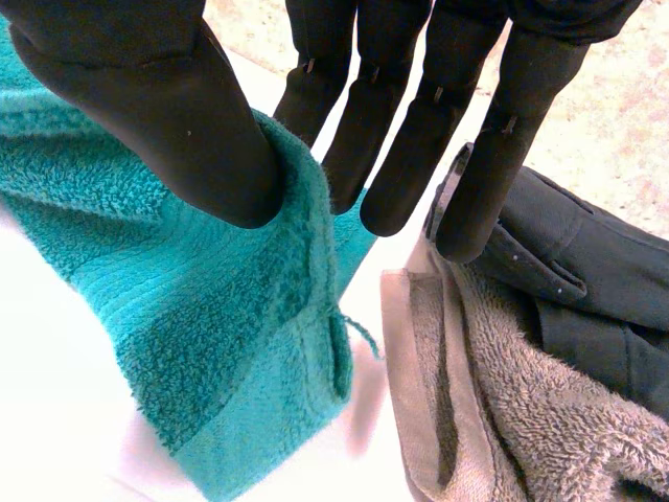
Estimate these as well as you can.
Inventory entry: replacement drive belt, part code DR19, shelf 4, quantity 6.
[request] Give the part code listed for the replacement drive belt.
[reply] DR19
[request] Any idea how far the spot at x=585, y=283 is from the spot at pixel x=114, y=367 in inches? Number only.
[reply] 7.6
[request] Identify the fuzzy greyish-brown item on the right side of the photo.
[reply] It looks like a folded terry cloth towel.
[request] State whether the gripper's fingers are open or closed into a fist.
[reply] Open, not in a fist
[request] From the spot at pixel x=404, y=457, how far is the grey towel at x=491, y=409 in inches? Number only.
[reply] 1.8
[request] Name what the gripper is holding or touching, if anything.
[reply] A teal towel
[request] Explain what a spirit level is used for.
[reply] A spirit level is used to check whether a surface is perfectly horizontal or vertical.
